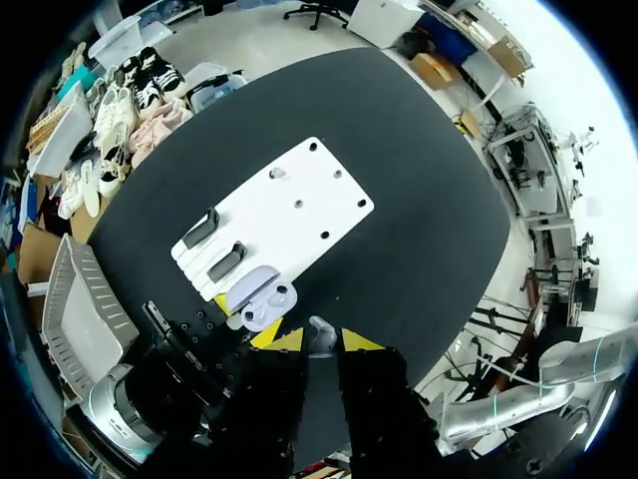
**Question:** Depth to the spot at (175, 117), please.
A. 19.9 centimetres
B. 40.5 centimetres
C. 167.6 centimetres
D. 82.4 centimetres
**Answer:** B.

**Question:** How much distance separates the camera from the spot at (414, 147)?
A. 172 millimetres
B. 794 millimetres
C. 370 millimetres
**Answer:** C.

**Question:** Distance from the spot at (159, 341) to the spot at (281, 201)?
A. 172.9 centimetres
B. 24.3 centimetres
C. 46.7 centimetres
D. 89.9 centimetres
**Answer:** B.

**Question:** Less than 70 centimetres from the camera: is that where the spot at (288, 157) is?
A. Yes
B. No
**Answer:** A.

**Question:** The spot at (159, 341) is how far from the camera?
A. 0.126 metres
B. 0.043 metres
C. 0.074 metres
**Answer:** A.

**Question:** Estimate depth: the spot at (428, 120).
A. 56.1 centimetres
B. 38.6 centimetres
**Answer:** B.

